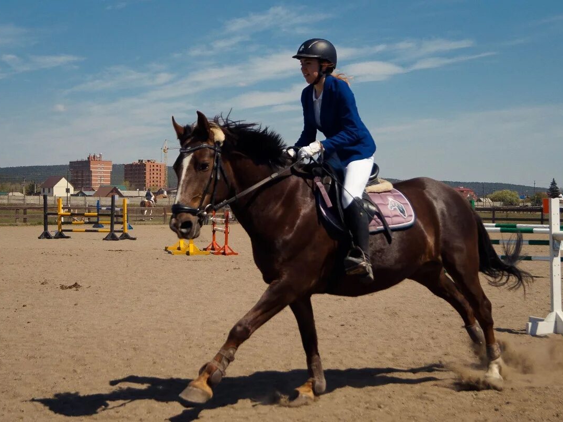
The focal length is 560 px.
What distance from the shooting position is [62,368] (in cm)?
573

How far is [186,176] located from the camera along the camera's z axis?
171 inches

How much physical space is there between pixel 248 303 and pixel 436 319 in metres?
3.12

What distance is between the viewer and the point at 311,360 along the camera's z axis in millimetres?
5051

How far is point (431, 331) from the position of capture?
7.63 m

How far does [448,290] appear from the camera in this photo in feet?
19.9

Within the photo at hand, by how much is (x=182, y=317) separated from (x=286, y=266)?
4.17 metres

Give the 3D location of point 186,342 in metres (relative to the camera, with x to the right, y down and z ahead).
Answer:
(-1.16, 1.61, 6.86)

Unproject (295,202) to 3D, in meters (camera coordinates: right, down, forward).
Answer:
(0.12, -0.07, 4.80)

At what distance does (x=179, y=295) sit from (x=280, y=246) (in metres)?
6.06

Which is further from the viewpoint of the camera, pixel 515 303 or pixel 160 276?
pixel 160 276

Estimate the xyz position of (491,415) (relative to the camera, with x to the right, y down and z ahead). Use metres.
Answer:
(1.65, 1.61, 4.48)

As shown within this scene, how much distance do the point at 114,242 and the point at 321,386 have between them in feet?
63.3

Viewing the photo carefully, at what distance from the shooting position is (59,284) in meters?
11.2

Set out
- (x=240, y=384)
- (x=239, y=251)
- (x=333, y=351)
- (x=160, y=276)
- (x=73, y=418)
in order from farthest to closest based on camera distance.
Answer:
(x=239, y=251) → (x=160, y=276) → (x=333, y=351) → (x=240, y=384) → (x=73, y=418)

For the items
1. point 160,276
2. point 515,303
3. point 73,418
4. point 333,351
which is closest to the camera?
point 73,418

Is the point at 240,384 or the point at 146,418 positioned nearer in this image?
the point at 146,418

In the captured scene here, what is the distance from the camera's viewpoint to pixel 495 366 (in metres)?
5.50

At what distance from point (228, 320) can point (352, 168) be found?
12.9ft

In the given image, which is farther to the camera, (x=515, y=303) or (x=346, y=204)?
(x=515, y=303)

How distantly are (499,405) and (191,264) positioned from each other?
11511mm

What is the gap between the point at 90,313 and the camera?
8.53 metres

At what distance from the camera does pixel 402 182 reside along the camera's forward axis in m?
6.25
